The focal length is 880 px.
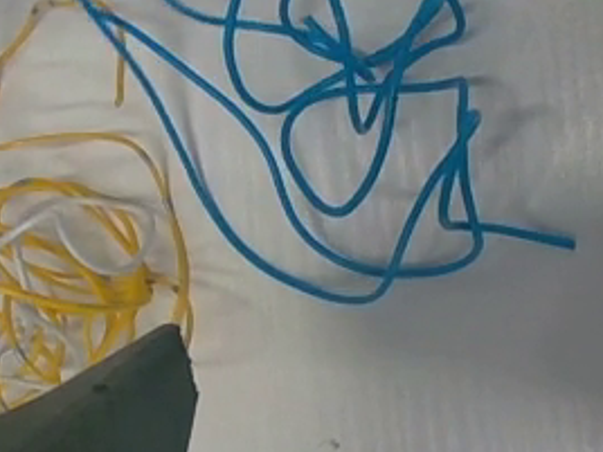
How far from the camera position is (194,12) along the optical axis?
20.9cm

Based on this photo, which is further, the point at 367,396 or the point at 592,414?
the point at 367,396

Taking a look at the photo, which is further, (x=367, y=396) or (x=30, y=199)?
(x=30, y=199)

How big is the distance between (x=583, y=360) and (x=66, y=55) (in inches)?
5.80

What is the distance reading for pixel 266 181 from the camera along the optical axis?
0.667ft

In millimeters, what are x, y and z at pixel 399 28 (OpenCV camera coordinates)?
(21, -41, 183)

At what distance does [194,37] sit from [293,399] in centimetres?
8.7

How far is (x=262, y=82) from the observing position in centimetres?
20.1

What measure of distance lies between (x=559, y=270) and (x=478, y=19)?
0.053 m

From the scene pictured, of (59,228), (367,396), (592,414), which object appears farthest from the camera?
(59,228)

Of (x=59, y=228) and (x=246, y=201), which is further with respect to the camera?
(x=59, y=228)

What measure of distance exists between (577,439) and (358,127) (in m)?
0.080

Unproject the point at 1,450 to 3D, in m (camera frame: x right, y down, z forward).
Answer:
(-0.031, 0.024, 0.097)

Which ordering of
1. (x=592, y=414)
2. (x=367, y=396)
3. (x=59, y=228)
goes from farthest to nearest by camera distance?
(x=59, y=228) > (x=367, y=396) > (x=592, y=414)

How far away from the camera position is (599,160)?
16.3 cm

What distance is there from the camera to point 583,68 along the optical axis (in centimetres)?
16.3

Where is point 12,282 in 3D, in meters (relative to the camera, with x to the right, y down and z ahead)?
(-0.076, 0.015, 0.245)

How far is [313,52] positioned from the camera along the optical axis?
0.636 ft

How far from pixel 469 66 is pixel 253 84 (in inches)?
2.05

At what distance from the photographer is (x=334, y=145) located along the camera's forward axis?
0.193 metres

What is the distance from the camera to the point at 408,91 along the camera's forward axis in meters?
0.183

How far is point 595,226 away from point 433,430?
2.26 inches

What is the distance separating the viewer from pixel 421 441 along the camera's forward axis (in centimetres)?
19.0
